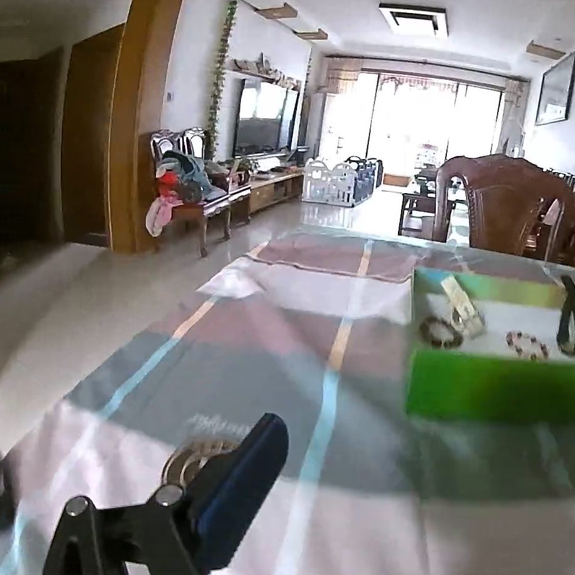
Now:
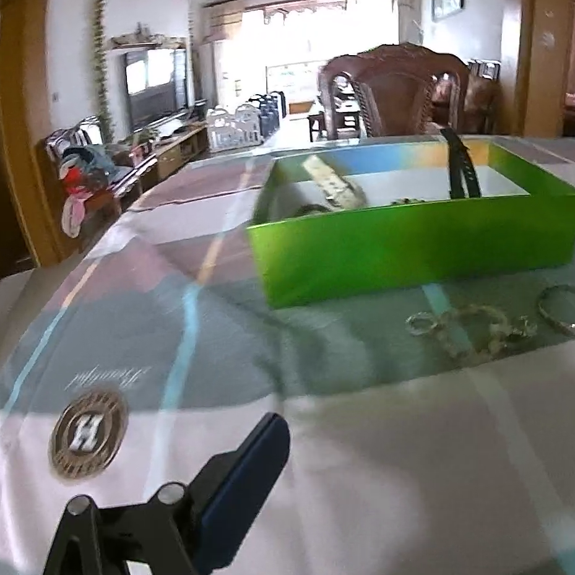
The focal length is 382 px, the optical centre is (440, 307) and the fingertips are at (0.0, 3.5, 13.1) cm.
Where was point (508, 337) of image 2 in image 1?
out of view
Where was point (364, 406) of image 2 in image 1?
[486, 516]
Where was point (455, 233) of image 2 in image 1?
[572, 390]
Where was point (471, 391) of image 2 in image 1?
[569, 520]
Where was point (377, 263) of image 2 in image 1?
[503, 399]
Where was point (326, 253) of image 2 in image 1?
[469, 386]
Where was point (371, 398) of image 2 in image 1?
[492, 511]
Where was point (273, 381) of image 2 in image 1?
[412, 482]
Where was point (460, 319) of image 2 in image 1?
[564, 461]
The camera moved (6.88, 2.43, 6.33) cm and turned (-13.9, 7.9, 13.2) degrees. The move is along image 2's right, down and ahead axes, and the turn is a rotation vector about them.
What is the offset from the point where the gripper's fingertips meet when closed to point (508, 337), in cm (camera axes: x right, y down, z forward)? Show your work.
In image 1: out of view, so can't triangulate
Estimated depth ≈ 26.7 cm
Right of the camera = (x − centre x) × depth ÷ focal length = (508 − 440) × 26.7 ÷ 382 = 4.8 cm
Down from the camera = (y − centre y) × depth ÷ focal length = (337 − 307) × 26.7 ÷ 382 = 2.1 cm
Offset = (right, down, depth) − fingertips = (4.8, 2.1, 26.7) − (0.0, 3.5, 13.1) = (4.8, -1.4, 13.6) cm
Is that point where the fingertips would close? no
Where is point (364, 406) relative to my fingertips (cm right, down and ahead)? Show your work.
In image 1: (486, 516)
Lens distortion: too large to triangulate
Estimated depth ≈ 21.2 cm
Right of the camera ≈ -4.4 cm
Down from the camera ≈ 5.7 cm
Offset = (right, down, depth) − fingertips = (-4.4, 5.7, 21.2) − (0.0, 3.5, 13.1) = (-4.4, 2.2, 8.1) cm
Is that point where the fingertips would close? no
